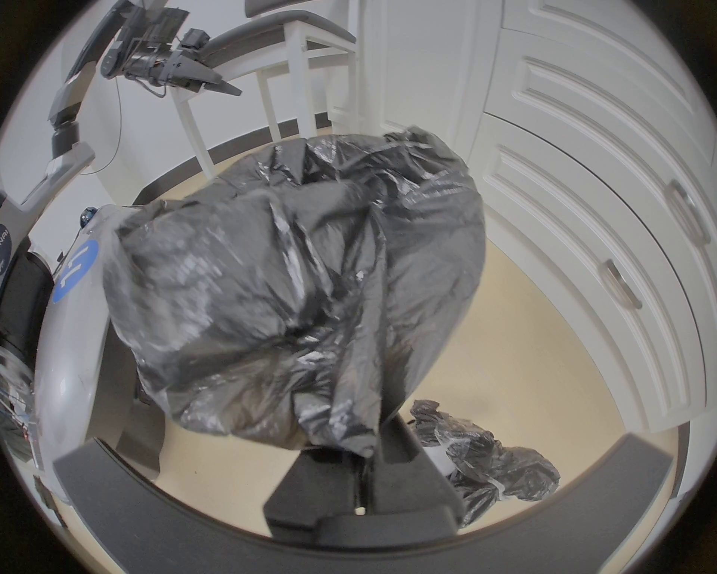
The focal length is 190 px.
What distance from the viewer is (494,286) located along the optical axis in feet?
1.14

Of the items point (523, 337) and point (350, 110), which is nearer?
point (523, 337)

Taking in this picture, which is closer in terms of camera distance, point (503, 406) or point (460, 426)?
point (460, 426)

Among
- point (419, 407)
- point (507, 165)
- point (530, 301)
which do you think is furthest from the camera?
point (530, 301)

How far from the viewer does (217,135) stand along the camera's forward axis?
674mm

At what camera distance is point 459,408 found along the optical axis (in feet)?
0.77

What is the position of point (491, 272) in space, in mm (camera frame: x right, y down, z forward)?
(286, -32, 364)

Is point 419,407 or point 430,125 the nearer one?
point 419,407

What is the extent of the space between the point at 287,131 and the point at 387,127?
717mm

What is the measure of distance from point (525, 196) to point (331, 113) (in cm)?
88.3

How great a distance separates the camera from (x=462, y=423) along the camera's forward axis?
0.16 m

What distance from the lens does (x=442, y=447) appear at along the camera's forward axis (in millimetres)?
142

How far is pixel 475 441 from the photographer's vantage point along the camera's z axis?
0.438 ft

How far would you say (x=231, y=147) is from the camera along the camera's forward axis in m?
0.76

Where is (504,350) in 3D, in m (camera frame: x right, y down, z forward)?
(0.254, 0.109, 0.276)

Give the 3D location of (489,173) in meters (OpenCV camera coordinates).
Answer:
(0.278, -0.240, 0.324)

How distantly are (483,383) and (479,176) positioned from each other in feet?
1.36

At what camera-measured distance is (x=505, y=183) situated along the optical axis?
30.2cm

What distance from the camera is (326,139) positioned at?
0.537ft

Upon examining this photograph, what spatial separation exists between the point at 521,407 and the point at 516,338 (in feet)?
0.40

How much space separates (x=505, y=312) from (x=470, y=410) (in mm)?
197

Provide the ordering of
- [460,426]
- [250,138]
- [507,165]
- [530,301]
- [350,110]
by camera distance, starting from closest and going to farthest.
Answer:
1. [460,426]
2. [507,165]
3. [530,301]
4. [350,110]
5. [250,138]

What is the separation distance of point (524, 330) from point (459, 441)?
0.903 ft
